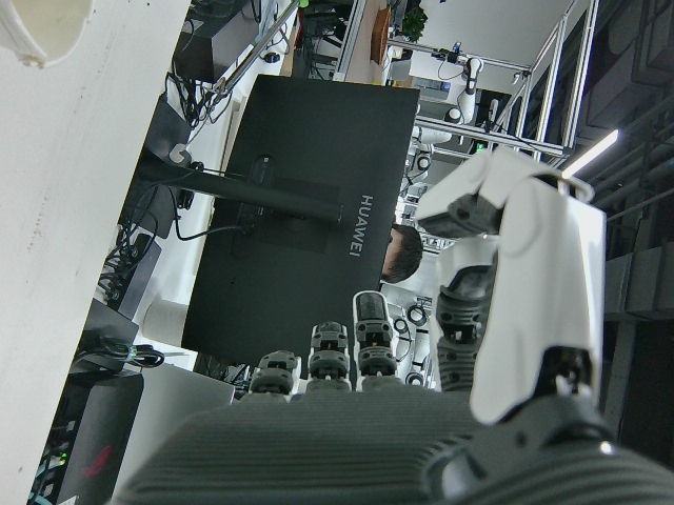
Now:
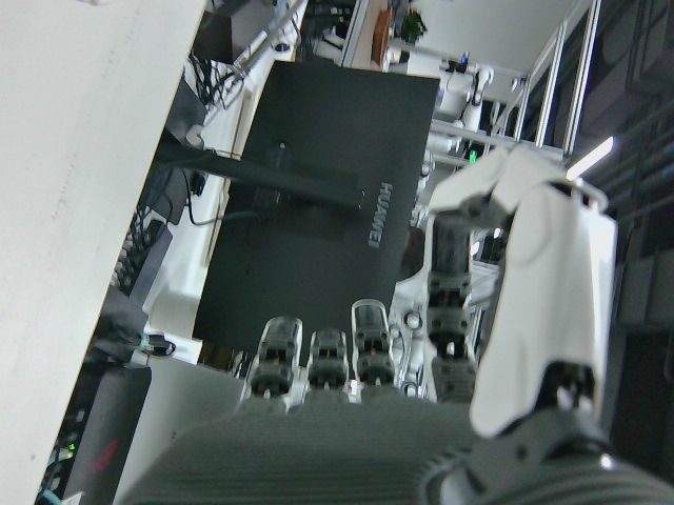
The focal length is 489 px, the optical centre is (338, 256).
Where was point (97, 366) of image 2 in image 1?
[86, 377]
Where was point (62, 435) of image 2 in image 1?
[53, 444]
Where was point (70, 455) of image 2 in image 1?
[61, 462]
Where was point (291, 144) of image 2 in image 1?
[274, 158]
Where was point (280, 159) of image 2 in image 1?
[264, 173]
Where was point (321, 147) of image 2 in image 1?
[303, 161]
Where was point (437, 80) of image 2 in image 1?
[418, 90]
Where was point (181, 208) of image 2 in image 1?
[169, 222]
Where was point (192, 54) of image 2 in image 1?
[173, 75]
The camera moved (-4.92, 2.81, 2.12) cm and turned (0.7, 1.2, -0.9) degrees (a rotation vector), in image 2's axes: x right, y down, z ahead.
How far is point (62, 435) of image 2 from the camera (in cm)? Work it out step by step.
In image 1: (53, 444)
Lens distortion: small
Corrected for the turn = (53, 444) rotated by (-0.7, -1.2, 0.9) degrees = (35, 449)
Parallax in x = 35 - 62 = -27 px
Pixels from centre = 35 - 338 = -303 px
Depth = (focal length * move right - pixels from centre * move ahead) / parallax = (489 * (-4.92) - (-303) * 2.12) / (-27) = (-2405.88 - (-642.36)) / (-27) = -1763.52 / (-27) = 65.3 cm
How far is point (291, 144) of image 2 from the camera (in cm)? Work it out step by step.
In image 1: (274, 158)
Lens distortion: small
Corrected for the turn = (274, 158) rotated by (-0.7, -1.2, 0.9) degrees = (265, 163)
Parallax in x = 265 - 291 = -26 px
Pixels from centre = 265 - 338 = -73 px
Depth = (focal length * move right - pixels from centre * move ahead) / parallax = (489 * (-4.92) - (-73) * 2.12) / (-26) = (-2405.88 - (-154.76)) / (-26) = -2251.12 / (-26) = 86.6 cm
